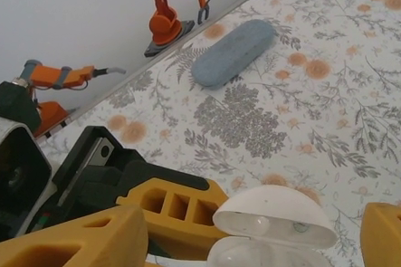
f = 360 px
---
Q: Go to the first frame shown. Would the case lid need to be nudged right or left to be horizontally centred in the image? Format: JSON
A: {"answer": "left"}
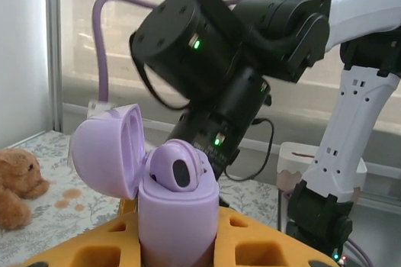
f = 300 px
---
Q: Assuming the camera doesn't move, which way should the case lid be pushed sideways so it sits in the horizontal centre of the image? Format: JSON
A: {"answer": "right"}
